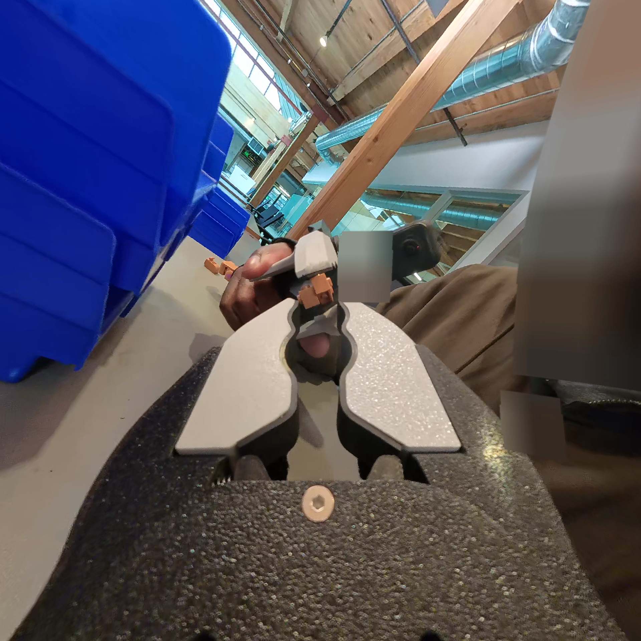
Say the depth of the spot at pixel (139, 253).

11.5 cm

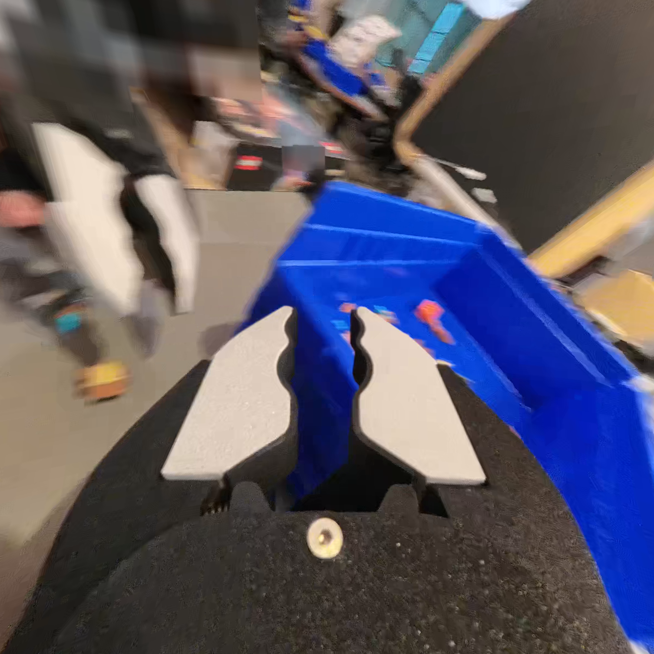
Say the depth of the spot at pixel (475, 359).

35.1 cm

